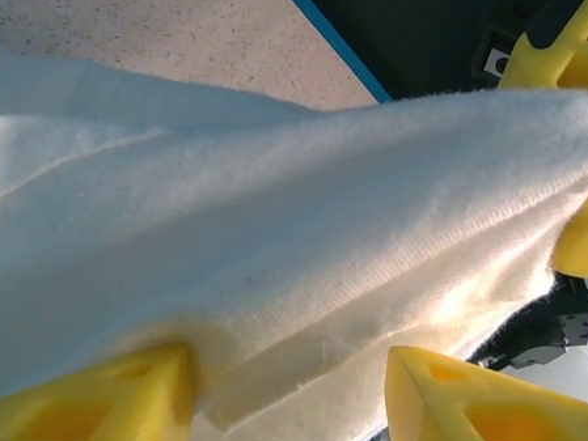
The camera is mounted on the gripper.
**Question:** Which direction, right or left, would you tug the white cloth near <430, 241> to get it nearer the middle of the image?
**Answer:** Left

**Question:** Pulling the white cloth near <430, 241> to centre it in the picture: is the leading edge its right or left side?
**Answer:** Left

